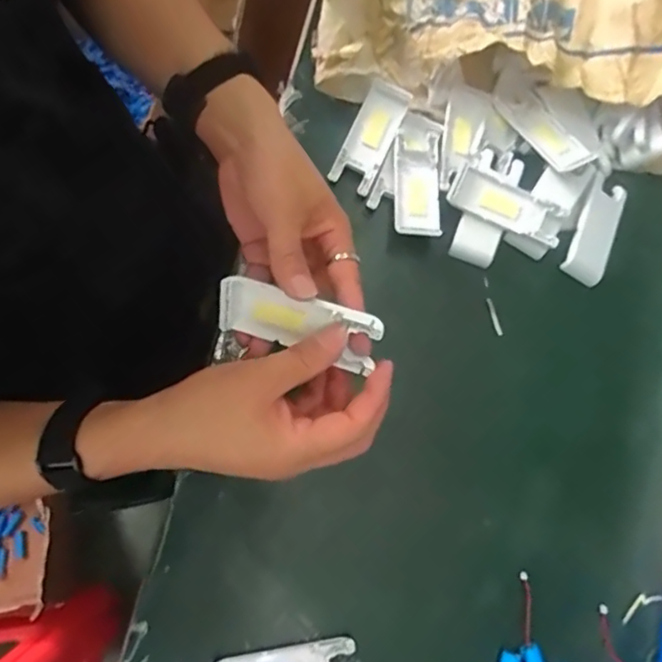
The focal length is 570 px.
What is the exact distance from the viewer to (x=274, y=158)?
14.20 inches

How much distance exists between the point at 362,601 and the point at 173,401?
23.9 cm

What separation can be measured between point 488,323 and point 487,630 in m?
0.25

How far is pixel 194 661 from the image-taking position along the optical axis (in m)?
0.42

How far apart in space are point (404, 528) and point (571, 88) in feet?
1.42

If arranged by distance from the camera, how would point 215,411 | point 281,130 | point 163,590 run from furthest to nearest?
point 163,590 > point 281,130 > point 215,411

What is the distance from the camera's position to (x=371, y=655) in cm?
43.8

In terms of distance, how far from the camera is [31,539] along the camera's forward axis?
44.61 inches

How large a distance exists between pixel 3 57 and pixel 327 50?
301 millimetres

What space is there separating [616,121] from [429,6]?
210 mm

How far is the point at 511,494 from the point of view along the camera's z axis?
1.553ft

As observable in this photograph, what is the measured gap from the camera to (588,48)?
1.772 ft

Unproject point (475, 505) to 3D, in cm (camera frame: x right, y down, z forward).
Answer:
(12.0, 14.5, 47.4)

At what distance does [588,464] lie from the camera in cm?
46.9

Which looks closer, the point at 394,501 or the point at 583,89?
the point at 394,501

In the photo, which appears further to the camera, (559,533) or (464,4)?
(464,4)

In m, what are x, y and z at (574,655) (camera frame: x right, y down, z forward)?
(0.189, 0.252, 0.443)

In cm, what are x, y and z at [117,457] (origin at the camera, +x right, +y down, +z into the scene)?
(-12.6, 7.5, 33.7)

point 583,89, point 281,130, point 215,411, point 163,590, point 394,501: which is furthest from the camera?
point 583,89

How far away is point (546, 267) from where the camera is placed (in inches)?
20.68

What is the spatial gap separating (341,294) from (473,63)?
341 mm

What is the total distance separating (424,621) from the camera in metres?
0.45

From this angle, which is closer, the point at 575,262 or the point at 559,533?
the point at 559,533
